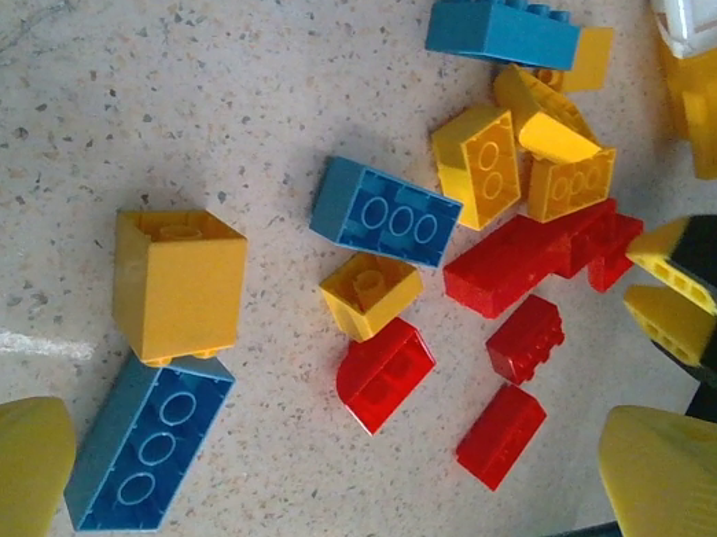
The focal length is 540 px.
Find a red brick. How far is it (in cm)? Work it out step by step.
Position in the image: (386, 374)
Endpoints: (346, 407), (415, 328)
Span in pixels = sqrt((415 - 346)^2 + (407 - 328)^2) = 105 px
Real span ≈ 4.7 cm
Depth = focal length * real span / span in pixels = 540 * 4.7 / 105 = 24.2 cm
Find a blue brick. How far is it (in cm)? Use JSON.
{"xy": [149, 445], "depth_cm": 18.7}
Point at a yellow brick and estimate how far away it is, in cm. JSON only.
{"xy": [179, 283], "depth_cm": 15.9}
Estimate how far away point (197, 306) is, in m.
0.165
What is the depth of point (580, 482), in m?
0.519
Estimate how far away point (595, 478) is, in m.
0.543
